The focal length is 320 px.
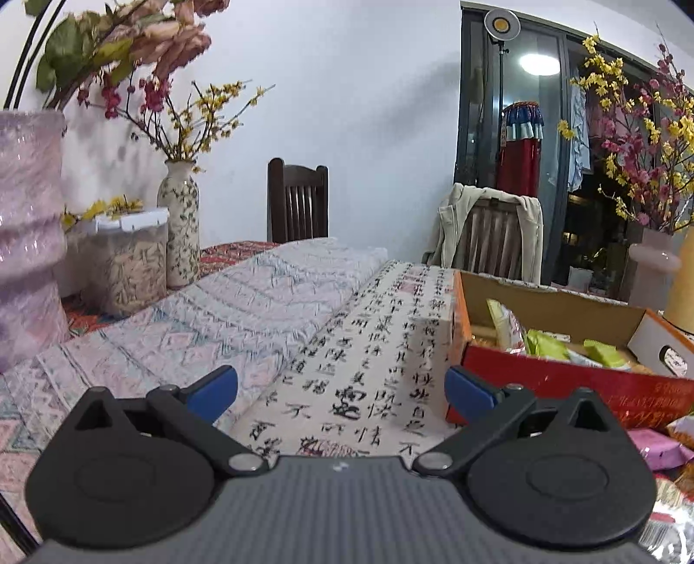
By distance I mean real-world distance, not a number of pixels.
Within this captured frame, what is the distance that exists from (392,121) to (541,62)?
4.189 feet

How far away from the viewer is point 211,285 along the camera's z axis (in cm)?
41.1

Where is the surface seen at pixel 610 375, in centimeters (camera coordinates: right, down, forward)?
(19.6, 6.4, 16.9)

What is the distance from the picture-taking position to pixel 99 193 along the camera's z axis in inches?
15.06

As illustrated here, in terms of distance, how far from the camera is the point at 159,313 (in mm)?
331

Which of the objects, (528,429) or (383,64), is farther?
(383,64)

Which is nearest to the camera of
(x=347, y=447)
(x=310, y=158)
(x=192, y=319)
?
(x=347, y=447)

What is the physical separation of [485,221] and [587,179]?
2.117 m

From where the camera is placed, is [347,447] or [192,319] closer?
[347,447]

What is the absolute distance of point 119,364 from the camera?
23.3 cm

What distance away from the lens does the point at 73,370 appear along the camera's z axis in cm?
19.9

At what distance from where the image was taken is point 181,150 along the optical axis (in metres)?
0.420

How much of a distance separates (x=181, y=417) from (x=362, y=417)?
0.588 ft

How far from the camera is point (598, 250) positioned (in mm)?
2852

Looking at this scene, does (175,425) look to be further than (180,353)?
No

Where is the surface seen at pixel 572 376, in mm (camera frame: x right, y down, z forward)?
(163, 63, 180)

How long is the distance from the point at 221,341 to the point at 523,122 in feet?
5.189

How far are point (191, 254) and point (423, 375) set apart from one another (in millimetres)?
372

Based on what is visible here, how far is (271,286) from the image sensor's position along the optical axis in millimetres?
451

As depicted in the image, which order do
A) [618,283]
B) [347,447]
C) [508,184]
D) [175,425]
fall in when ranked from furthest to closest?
[618,283], [508,184], [347,447], [175,425]

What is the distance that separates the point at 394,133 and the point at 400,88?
1.017ft

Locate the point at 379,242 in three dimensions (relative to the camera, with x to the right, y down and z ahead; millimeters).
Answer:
(229, -273, 1946)

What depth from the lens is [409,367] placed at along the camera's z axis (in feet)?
1.005
